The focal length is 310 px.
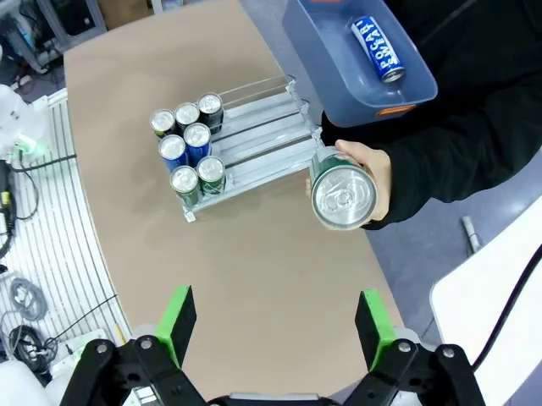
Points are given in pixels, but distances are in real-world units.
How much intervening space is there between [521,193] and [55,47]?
3.703m

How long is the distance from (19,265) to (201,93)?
0.761 meters

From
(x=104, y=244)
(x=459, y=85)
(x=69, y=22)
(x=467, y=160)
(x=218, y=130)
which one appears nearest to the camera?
(x=467, y=160)

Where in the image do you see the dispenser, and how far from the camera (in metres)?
[262,135], 0.733 metres

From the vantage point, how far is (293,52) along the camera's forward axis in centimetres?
184.6

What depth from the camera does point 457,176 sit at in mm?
447

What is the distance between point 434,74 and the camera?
20.31 inches

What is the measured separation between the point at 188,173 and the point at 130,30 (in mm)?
610

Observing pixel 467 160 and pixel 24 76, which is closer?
pixel 467 160

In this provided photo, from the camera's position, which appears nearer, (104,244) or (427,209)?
(104,244)

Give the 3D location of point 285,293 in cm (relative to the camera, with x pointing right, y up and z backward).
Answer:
(3.7, -18.5, -66.7)

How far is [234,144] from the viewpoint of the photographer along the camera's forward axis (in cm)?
71.9

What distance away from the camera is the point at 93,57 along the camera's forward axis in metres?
0.730

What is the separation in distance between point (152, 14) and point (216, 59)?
1.470 m

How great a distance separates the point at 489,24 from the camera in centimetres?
37.6

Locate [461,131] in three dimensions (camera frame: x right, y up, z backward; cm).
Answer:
(34.9, 14.5, -46.5)

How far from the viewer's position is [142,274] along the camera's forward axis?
0.636m

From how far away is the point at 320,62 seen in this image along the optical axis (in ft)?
1.401

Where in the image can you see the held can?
(341,195)
